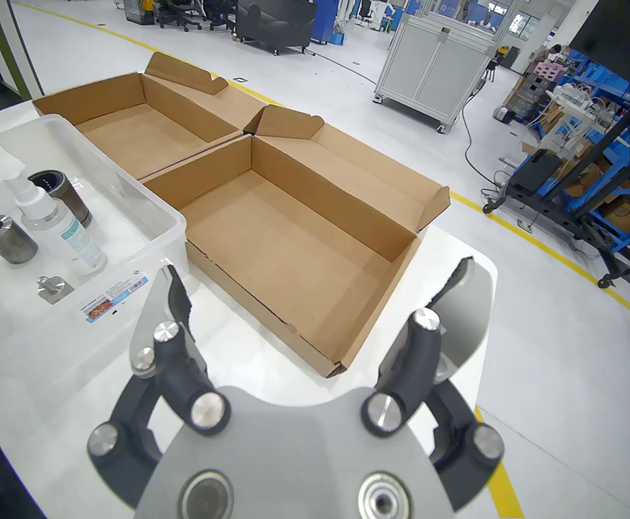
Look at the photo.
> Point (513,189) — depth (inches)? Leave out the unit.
66.1
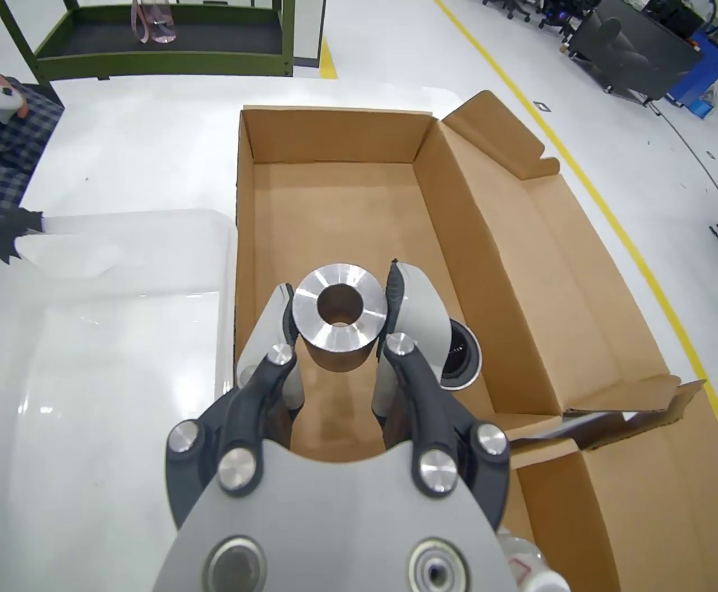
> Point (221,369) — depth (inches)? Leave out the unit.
5.3
